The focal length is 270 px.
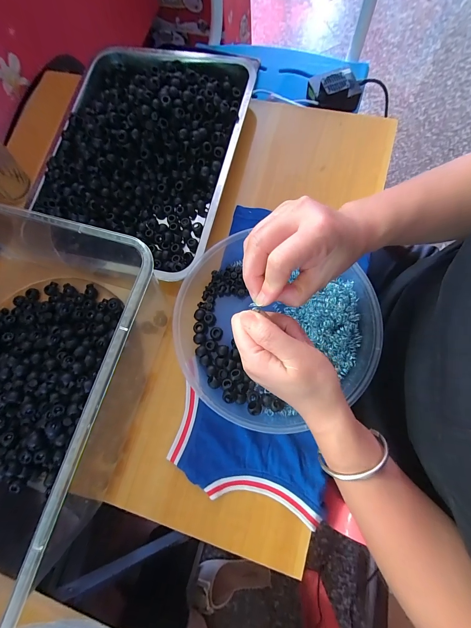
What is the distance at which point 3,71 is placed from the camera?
49.4cm

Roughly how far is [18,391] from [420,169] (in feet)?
4.389

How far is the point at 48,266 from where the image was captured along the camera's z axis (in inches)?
15.14

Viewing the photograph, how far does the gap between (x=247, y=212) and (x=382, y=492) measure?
0.341 m

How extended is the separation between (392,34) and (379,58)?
0.316 metres

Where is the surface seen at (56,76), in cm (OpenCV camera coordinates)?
(-37.3, -49.4, 55.5)

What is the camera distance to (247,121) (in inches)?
15.35

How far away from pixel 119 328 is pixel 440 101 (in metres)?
1.647

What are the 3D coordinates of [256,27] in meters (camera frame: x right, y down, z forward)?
(0.118, -1.621, 1.506)

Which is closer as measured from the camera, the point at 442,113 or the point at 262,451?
the point at 262,451

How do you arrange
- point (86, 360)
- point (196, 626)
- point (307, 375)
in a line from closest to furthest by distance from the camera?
1. point (307, 375)
2. point (86, 360)
3. point (196, 626)

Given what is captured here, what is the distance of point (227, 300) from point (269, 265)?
0.173 meters

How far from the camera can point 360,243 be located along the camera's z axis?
0.214 meters

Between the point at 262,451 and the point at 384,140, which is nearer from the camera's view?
the point at 262,451

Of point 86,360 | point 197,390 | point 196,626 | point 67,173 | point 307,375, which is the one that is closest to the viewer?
point 307,375

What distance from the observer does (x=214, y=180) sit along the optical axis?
0.365m

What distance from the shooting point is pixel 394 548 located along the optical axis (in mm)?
199

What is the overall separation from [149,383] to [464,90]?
5.878 ft

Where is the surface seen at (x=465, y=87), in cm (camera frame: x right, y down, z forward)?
(104.4, -102.5, 120.8)

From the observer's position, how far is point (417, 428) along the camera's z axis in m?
0.224

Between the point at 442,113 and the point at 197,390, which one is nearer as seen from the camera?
the point at 197,390

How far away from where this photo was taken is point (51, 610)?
26.2 centimetres

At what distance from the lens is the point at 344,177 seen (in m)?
0.385
